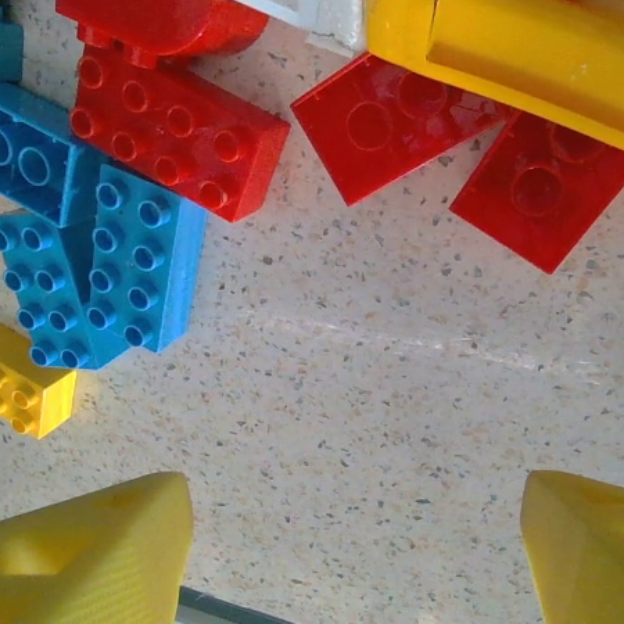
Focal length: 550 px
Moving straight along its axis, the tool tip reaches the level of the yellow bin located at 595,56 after 4.7cm.
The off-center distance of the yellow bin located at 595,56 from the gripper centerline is 4.7cm to the right.
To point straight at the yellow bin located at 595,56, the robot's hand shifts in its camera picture up.
